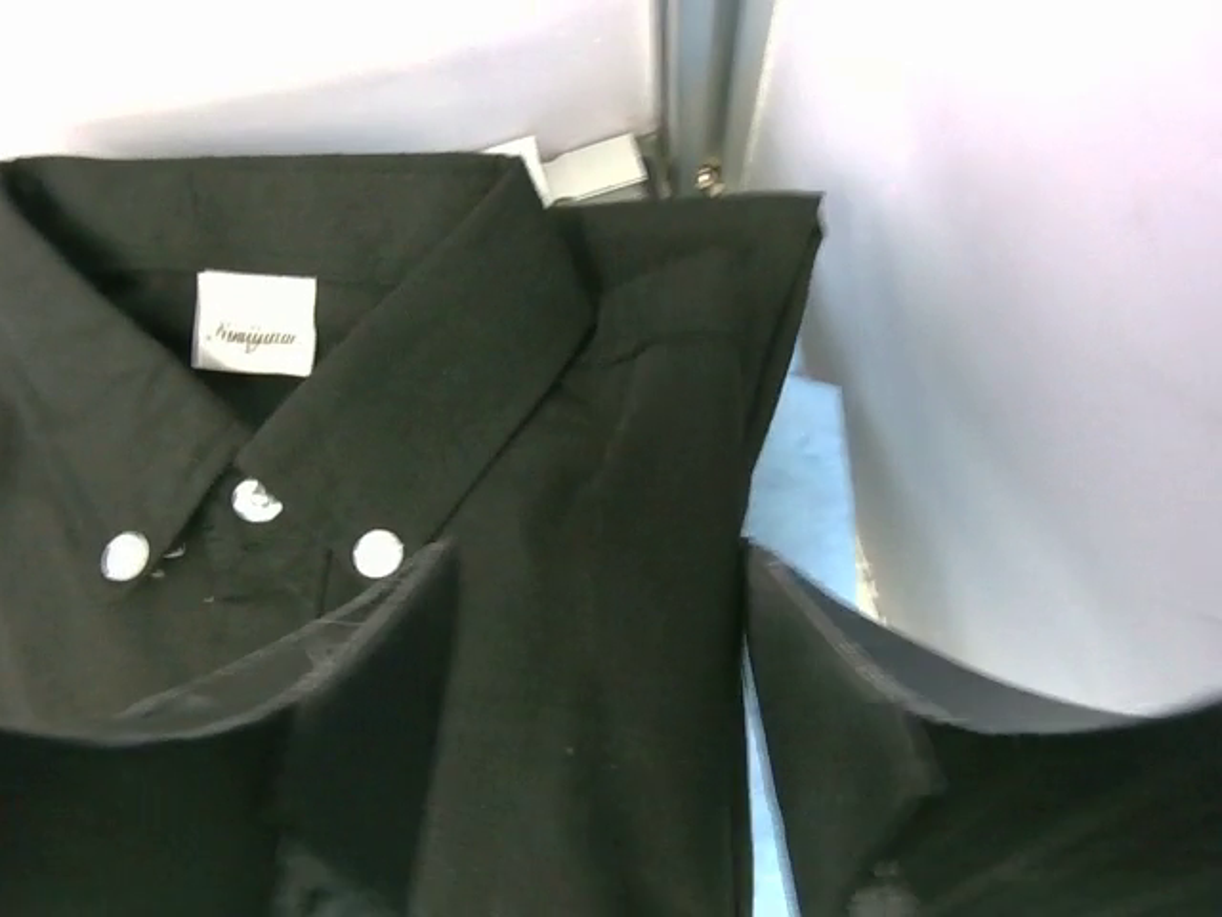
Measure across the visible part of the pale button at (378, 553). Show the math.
Real size ≈ 1.2 cm
Endpoints: (359, 572), (395, 537)
Size in pixels = √((395 - 359)² + (572 - 537)²) = 50 px
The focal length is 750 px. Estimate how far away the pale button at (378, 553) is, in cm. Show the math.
Distance from the camera = focal length · real size / size in pixels = 750 · 1.2 / 50 = 18.0 cm
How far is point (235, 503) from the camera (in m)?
0.181
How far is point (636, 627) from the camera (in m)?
0.156
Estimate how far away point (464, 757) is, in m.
0.157
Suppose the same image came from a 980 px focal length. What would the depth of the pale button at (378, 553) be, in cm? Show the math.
Distance from the camera = focal length · real size / size in pixels = 980 · 1.2 / 50 = 23.5 cm
